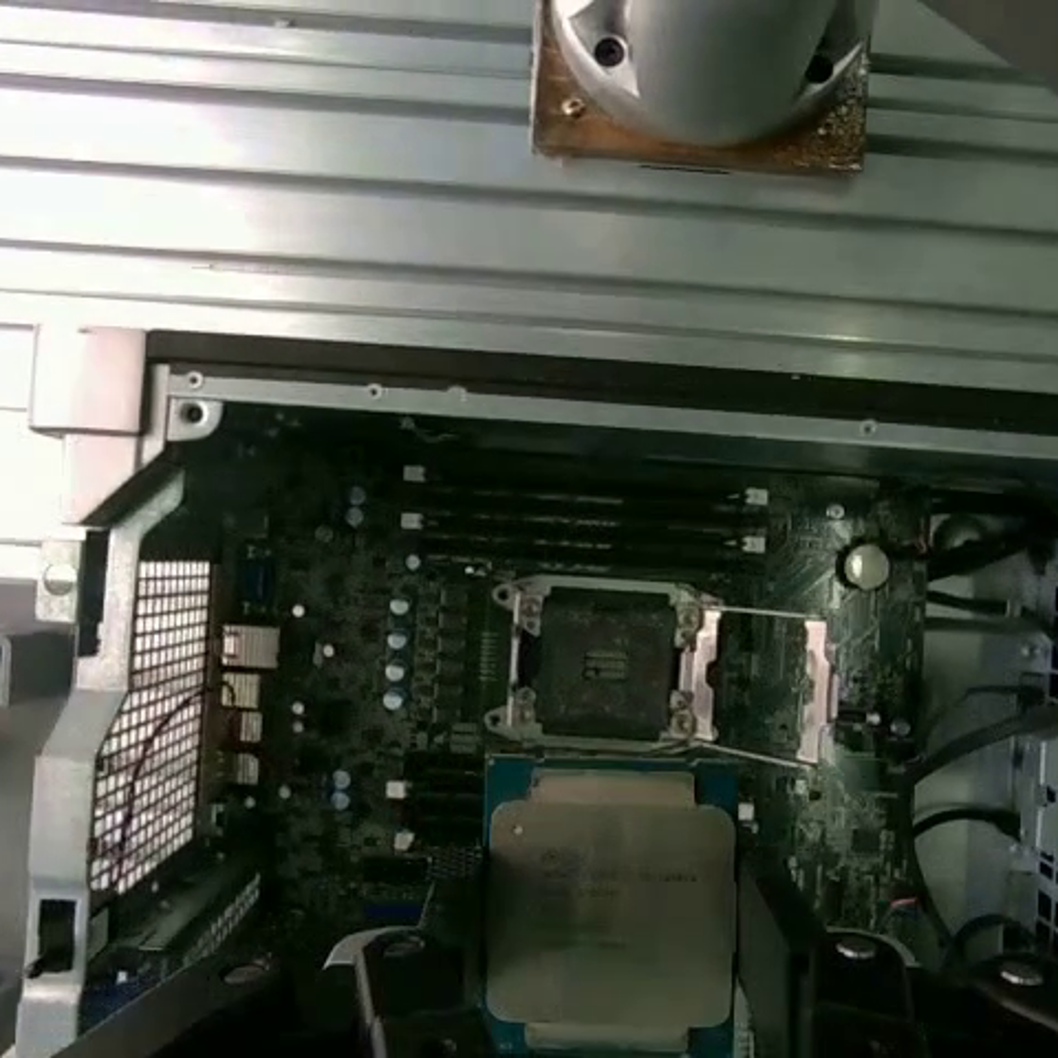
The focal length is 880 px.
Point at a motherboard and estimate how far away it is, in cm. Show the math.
Position in the image: (470, 596)
Opposite edges: (222, 681), (913, 715)
Span in pixels = √((913 − 222)² + (715 − 681)²) = 692 px
Actual span ≈ 29.9 cm
Distance from the camera = focal length × actual span ÷ span in pixels = 880 × 29.9 ÷ 692 = 38.0 cm
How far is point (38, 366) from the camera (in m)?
0.24
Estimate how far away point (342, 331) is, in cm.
41.3
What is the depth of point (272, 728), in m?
0.38
